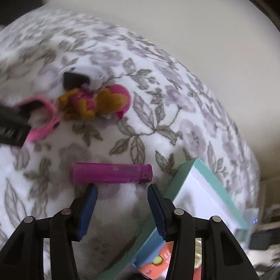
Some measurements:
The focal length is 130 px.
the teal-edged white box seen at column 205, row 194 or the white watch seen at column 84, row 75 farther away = teal-edged white box
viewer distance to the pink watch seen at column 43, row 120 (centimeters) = 13
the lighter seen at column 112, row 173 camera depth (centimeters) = 12
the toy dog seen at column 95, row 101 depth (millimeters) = 127
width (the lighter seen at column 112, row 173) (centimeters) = 2
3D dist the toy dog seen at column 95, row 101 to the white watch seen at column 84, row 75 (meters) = 0.04
